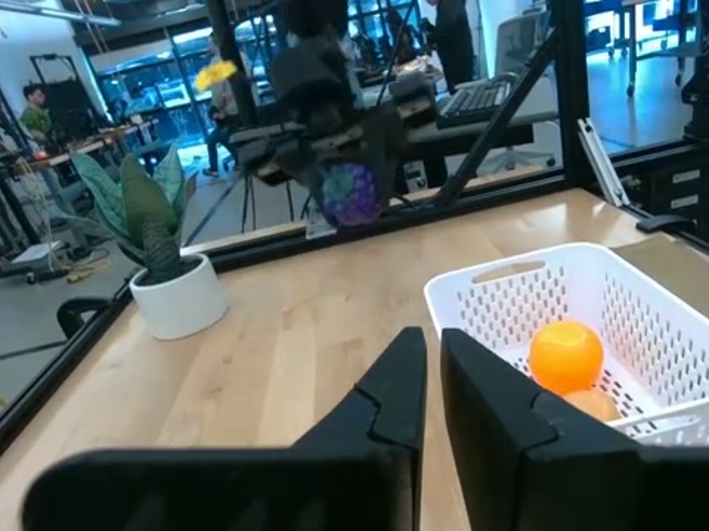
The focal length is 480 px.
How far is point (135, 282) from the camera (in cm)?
57.5
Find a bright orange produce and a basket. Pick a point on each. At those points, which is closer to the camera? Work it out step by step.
Bright orange produce: pixel (567, 344), depth: about 34.4 cm
Basket: pixel (681, 376), depth: about 29.8 cm
Comparison: 29.8 < 34.4
Answer: basket
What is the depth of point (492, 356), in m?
0.088
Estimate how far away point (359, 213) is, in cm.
41.2
